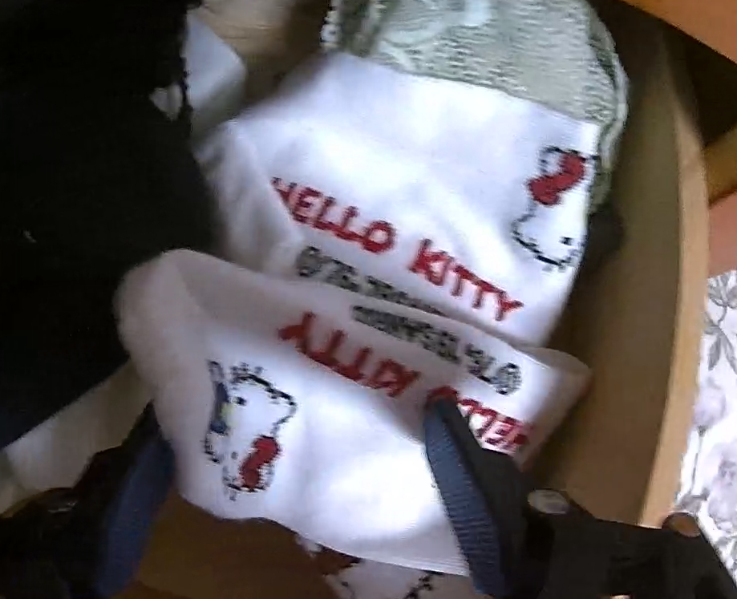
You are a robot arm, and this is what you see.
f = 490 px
Prompt: camera to point (96, 495) distance pls
Options: 4 cm | 7 cm
Response: 7 cm

Prompt: Estimate how far from the lens point (135, 225) is.
Options: 6 cm | 12 cm | 8 cm
Response: 12 cm

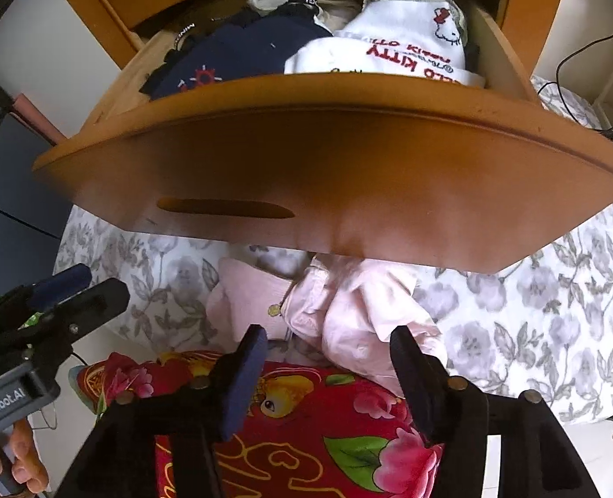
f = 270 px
Prompt: camera to point (482, 67) distance pls
Options: 8 cm | 15 cm
Response: 15 cm

Prompt: Estimate how far from the lens point (427, 476) is.
Options: 13 cm | 7 cm
Response: 13 cm

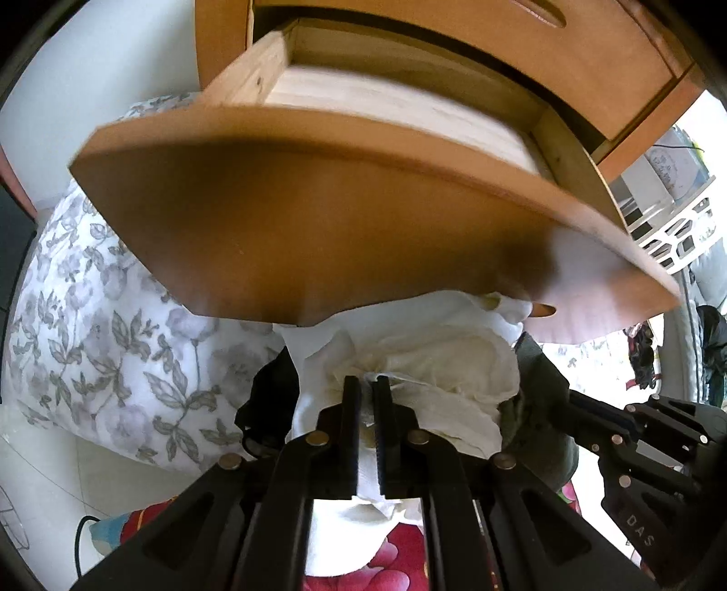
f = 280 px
Prompt: camera to point (392, 430) distance pls
Options: 13 cm | 9 cm
Response: 9 cm

Prompt: Estimate how far from the lens point (567, 217) is.
Options: 7 cm | 3 cm | 1 cm
Response: 7 cm

